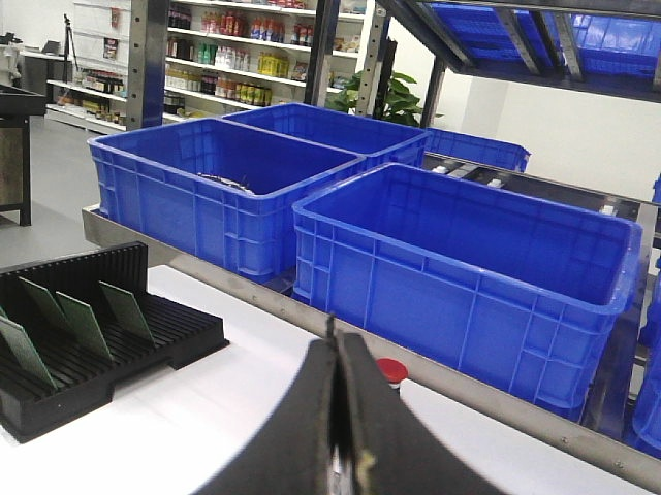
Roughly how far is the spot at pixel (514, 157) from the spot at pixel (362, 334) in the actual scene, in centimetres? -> I'd say 160.6 centimetres.
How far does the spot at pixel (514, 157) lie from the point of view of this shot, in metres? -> The spot at pixel (514, 157) sits about 2.074 metres away.
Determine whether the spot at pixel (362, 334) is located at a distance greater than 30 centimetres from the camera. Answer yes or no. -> yes
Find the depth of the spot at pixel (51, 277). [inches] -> Approximately 24.5 inches.
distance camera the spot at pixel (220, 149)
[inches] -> The spot at pixel (220, 149) sits about 46.7 inches away.
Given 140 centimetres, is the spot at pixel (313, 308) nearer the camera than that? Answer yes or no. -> yes
